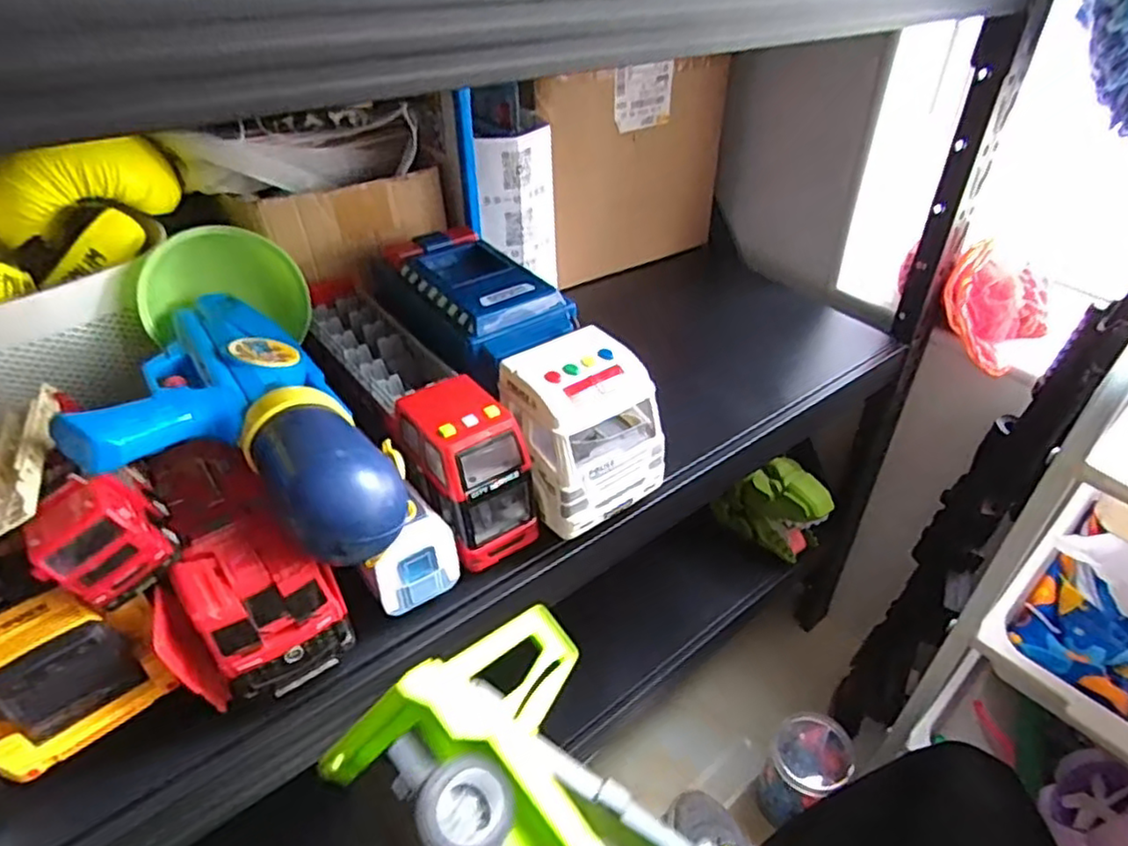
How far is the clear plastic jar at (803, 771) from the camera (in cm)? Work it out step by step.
Opposite edges: (755, 799), (850, 738)
True span ≈ 14.6 cm
Span in the image = sqrt((850 - 755)^2 + (799 - 738)^2) = 113 px
Focal length ≈ 670 px
Depth = focal length * true span / span in the image = 670 * 14.6 / 113 = 86.6 cm
